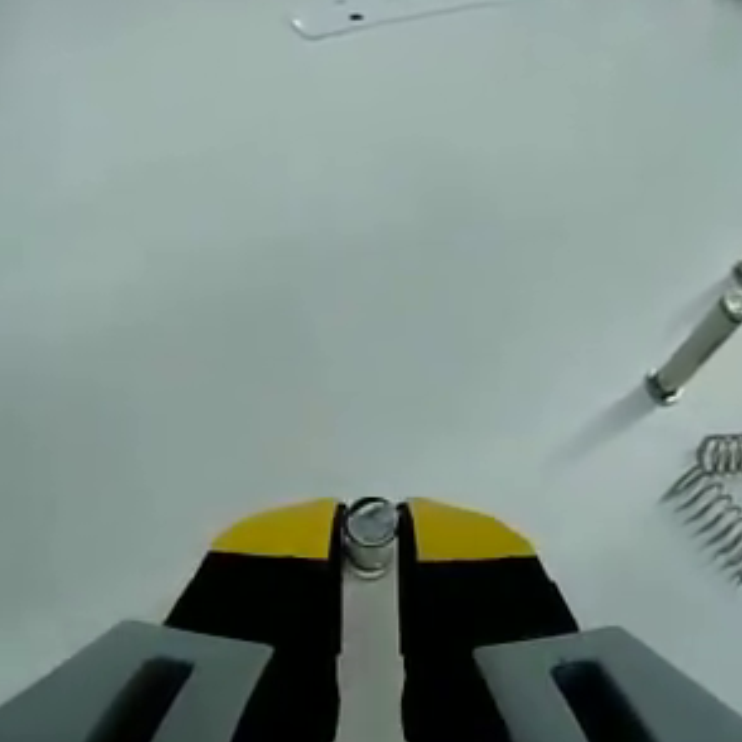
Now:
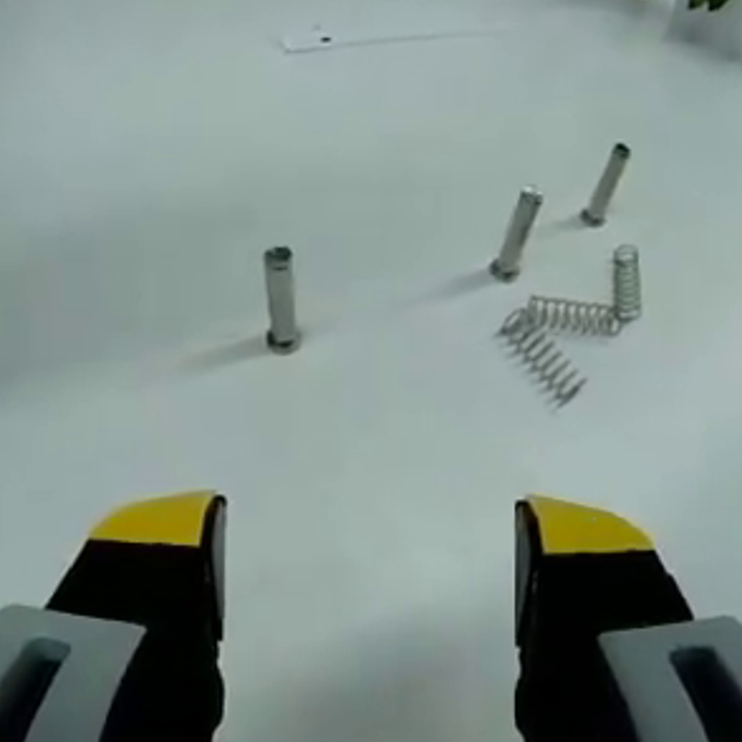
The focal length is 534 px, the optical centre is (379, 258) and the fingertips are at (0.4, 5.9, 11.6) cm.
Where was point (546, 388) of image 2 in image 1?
[725, 565]
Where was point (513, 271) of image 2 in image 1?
[675, 389]
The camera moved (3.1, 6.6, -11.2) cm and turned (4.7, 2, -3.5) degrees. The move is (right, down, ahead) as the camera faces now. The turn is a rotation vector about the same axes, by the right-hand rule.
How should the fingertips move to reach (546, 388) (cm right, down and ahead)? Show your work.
Match in image 1: (725, 565)
Lens distortion: too large to triangulate
Estimated depth ≈ 24.3 cm
Right of the camera ≈ 8.1 cm
Down from the camera ≈ 6.3 cm
Offset = (right, down, depth) - fingertips = (8.1, 6.3, 24.3) - (0.4, 5.9, 11.6) = (7.7, 0.4, 12.7) cm
If I closed now, would that point be between the fingertips? no
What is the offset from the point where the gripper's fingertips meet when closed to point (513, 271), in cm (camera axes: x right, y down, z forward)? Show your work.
Match in image 1: (675, 389)
Lens distortion: too large to triangulate
Estimated depth ≈ 29.1 cm
Right of the camera ≈ 7.5 cm
Down from the camera ≈ 0.7 cm
Offset = (right, down, depth) - fingertips = (7.5, 0.7, 29.1) - (0.4, 5.9, 11.6) = (7.1, -5.2, 17.5) cm
If I closed now, would that point be between the fingertips? no
